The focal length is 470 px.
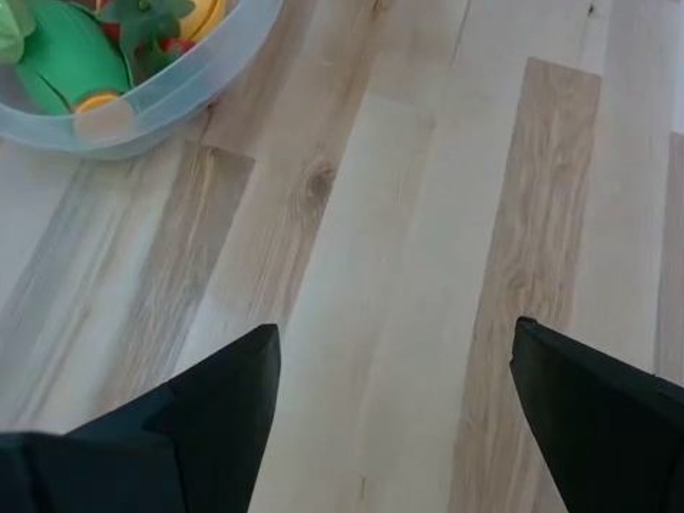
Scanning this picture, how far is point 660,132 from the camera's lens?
266 millimetres

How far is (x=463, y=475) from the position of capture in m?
0.206

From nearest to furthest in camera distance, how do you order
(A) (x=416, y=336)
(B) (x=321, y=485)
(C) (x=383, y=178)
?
(B) (x=321, y=485) < (A) (x=416, y=336) < (C) (x=383, y=178)

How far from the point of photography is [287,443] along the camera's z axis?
208mm

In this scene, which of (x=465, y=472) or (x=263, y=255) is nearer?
(x=465, y=472)

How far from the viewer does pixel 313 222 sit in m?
0.241

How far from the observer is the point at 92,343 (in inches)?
8.61

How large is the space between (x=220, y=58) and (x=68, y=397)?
6.71 inches

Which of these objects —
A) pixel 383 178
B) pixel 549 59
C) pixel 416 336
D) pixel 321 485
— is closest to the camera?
pixel 321 485

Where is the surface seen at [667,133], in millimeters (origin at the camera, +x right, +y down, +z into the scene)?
(190, -71, 266)

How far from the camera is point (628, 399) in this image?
2.58 inches

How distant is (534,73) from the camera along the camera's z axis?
275 millimetres

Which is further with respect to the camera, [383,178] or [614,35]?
[614,35]

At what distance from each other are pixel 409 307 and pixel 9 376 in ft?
0.620

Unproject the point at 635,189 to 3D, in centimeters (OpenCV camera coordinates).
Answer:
(16.3, -3.7, 25.4)

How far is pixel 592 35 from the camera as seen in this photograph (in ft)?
0.939

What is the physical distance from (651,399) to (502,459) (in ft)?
0.535

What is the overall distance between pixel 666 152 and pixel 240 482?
290 mm

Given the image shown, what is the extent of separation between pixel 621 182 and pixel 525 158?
0.181ft

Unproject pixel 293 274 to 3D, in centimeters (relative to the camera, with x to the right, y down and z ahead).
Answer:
(-2.4, 0.9, 23.2)

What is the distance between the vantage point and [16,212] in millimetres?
237

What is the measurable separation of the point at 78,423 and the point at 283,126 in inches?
6.97
